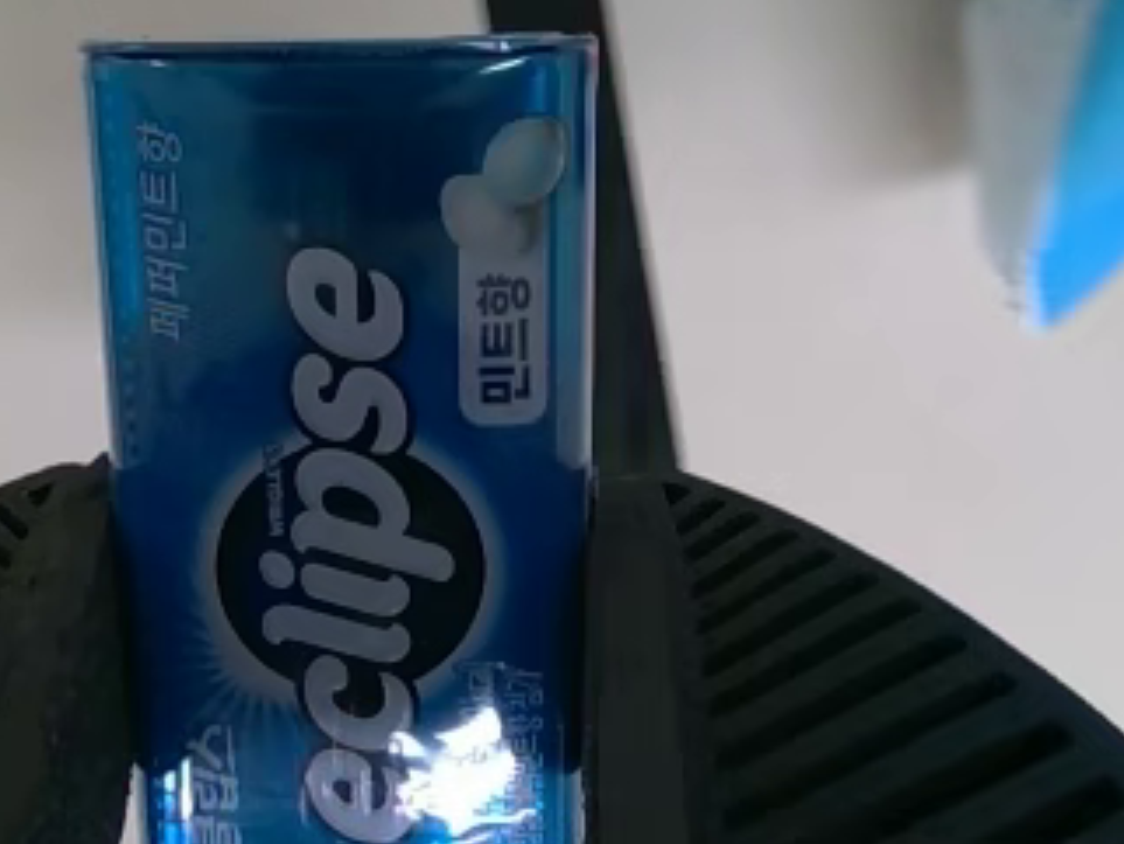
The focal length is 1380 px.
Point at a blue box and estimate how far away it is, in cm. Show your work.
Position in the image: (344, 225)
Edge pixels: (116, 498), (586, 487)
Apparent size = sqrt((586 - 116)**2 + (498 - 487)**2) = 470 px
Physical size ~ 3.7 cm
Distance from the camera = focal length * physical size / apparent size = 1380 * 3.7 / 470 = 10.9 cm
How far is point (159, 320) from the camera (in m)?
0.103
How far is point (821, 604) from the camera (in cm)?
9.8
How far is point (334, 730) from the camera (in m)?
0.110
